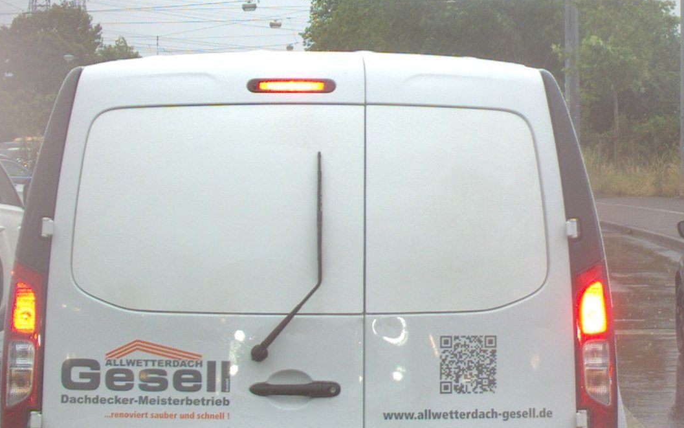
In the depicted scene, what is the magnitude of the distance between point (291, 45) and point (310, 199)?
399mm

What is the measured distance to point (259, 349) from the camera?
578 cm

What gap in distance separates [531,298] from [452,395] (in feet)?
1.08

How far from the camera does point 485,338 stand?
5.80 meters

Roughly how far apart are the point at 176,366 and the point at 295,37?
0.90 m

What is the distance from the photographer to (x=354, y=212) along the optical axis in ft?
19.1

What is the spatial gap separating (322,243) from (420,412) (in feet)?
1.67

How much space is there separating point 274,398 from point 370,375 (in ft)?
0.85

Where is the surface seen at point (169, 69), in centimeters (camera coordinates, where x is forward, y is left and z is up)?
(587, 45, 38)

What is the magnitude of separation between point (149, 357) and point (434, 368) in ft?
2.44

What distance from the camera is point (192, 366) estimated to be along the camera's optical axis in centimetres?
579

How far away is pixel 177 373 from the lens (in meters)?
5.80

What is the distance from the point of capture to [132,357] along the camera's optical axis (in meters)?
5.81

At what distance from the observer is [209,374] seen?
19.0ft

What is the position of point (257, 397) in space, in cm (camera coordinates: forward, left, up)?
(579, 22, -48)

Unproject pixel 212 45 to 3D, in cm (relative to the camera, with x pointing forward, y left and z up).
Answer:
(581, 34, 44)

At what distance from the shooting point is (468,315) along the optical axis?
579 cm

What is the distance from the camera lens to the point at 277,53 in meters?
5.80
